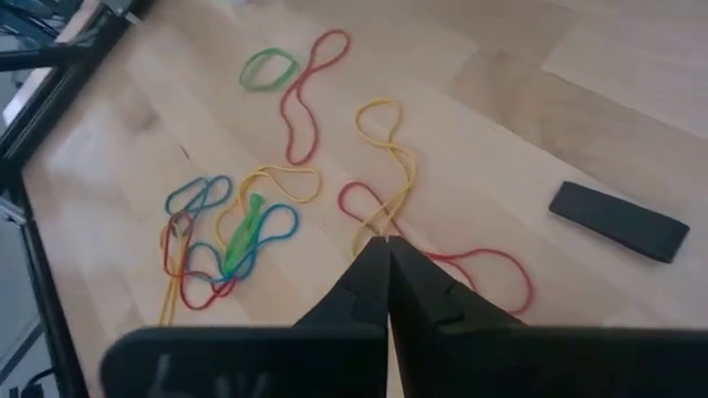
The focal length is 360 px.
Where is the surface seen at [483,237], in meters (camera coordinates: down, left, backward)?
(0.025, -0.085, -0.230)

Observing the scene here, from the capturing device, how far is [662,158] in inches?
7.88

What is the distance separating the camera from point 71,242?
1.414ft

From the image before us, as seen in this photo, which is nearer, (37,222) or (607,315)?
(607,315)

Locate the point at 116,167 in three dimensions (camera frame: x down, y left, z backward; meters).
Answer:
(-0.037, 0.287, -0.434)

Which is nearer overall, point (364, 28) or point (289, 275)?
point (289, 275)

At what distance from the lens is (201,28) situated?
1.450ft

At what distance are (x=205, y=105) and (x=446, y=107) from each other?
0.266 meters

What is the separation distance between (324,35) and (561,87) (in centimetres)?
21.5

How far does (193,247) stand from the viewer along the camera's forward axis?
0.338 metres

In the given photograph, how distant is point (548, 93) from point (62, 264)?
536mm

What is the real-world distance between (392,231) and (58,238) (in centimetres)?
44.2

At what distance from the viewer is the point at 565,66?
238 millimetres

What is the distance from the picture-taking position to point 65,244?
1.429ft

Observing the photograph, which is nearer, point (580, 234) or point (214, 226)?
point (580, 234)

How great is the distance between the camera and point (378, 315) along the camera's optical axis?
62 mm

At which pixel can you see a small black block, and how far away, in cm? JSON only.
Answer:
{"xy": [617, 221], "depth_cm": 18.8}

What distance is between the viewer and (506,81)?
9.97 inches
